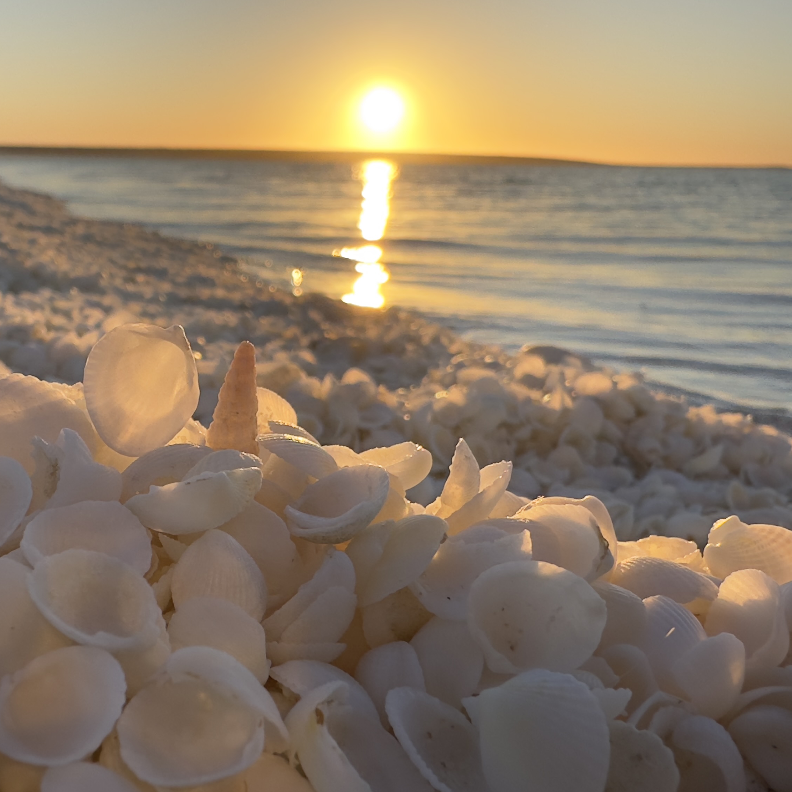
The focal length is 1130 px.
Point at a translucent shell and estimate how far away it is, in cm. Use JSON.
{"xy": [140, 386], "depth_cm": 11.8}
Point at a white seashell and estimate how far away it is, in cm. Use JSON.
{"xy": [6, 420], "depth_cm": 11.6}
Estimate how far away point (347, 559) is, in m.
0.11
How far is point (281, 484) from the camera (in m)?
0.12
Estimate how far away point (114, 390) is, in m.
0.12
